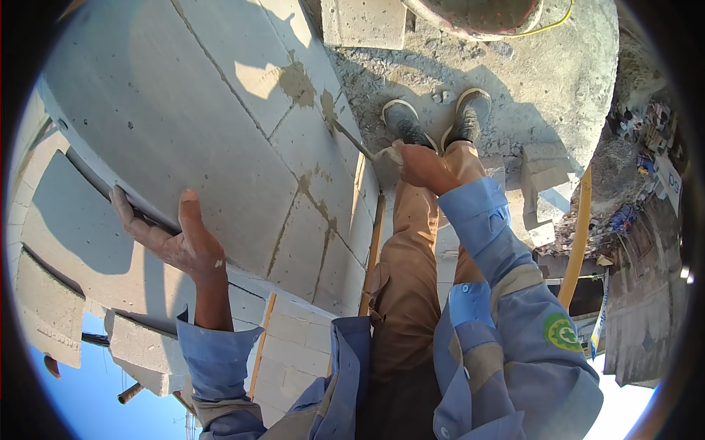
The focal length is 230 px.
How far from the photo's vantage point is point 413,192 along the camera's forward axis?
2.031 feet

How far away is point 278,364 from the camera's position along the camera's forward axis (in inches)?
55.26

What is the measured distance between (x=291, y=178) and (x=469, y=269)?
1.402ft

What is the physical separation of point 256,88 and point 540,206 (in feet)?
2.79

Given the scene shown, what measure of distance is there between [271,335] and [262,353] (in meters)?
0.18

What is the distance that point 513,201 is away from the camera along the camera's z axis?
2.892 ft

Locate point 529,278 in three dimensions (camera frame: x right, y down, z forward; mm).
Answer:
(242, 74, 229)

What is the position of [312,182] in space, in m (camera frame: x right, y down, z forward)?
(-0.084, -0.089, 0.474)

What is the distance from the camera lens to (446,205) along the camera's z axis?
0.38 meters

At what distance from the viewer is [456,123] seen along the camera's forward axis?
1.917ft

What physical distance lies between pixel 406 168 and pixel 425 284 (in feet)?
0.88

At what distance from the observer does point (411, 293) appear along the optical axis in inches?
19.34

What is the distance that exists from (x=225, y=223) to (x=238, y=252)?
0.157 feet

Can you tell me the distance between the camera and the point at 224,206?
262mm

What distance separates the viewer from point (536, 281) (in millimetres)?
223

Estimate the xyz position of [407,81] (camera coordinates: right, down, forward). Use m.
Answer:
(0.165, -0.421, 0.554)

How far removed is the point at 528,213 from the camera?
0.72 m

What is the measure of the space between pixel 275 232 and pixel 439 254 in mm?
1345
